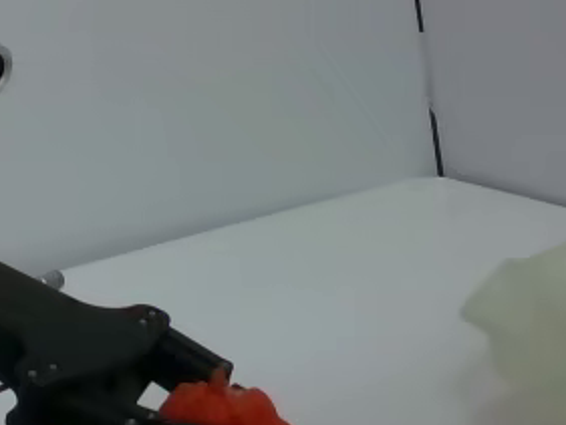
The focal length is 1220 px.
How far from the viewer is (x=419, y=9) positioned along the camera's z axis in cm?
99.2

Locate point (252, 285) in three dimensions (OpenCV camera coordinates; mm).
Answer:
(-20, 48, 812)

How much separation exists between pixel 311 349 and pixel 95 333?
22.9 centimetres

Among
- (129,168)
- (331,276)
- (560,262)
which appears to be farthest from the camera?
(129,168)

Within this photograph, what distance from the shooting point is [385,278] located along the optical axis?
2.594ft

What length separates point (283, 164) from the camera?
977 mm

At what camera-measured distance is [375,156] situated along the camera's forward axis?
3.306 feet

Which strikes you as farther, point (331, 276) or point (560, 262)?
point (331, 276)

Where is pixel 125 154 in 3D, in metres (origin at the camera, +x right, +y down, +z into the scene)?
(-0.119, -0.044, 0.923)

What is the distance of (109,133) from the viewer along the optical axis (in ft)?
3.00

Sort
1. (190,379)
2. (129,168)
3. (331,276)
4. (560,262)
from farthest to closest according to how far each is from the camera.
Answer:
(129,168), (331,276), (560,262), (190,379)

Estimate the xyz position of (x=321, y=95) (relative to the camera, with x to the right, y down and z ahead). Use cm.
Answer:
(3.1, -9.3, 97.9)

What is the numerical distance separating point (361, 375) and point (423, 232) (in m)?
0.24

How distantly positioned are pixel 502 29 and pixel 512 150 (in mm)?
92

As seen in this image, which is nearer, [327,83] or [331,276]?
[331,276]

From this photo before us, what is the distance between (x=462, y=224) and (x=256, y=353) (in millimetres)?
246

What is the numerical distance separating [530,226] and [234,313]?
224 millimetres

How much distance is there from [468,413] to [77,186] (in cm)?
41.7

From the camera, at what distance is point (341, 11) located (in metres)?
0.97

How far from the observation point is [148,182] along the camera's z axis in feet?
3.07

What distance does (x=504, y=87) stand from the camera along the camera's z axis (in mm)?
917

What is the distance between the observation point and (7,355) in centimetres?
47.7

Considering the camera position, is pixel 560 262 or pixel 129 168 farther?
pixel 129 168
